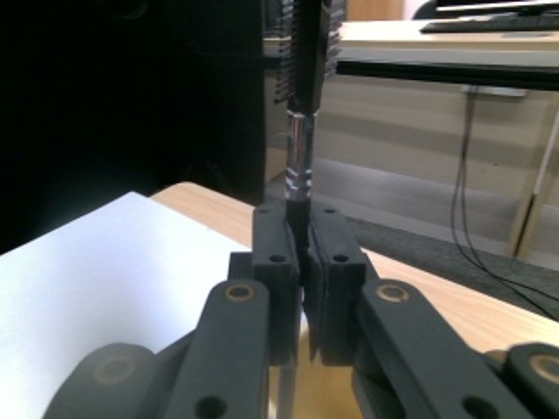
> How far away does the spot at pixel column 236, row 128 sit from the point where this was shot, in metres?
1.328
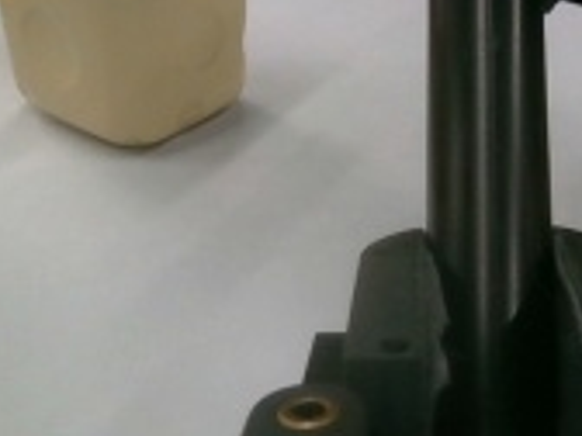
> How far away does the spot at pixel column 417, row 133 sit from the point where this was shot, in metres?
0.372
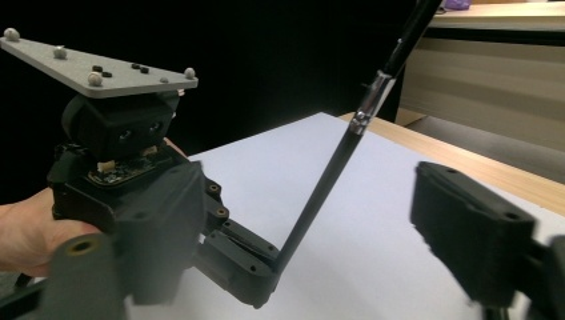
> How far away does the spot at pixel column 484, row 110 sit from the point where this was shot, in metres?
1.330
